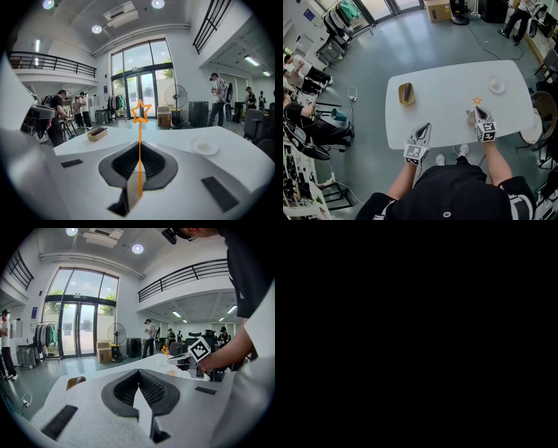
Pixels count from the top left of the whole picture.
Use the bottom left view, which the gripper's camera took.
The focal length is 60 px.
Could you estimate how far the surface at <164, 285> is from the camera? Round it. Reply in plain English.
2.5 m, roughly.
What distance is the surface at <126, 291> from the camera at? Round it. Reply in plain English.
Somewhere near 3.4 m.
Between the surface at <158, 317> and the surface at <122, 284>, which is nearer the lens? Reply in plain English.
The surface at <122, 284>, I think.
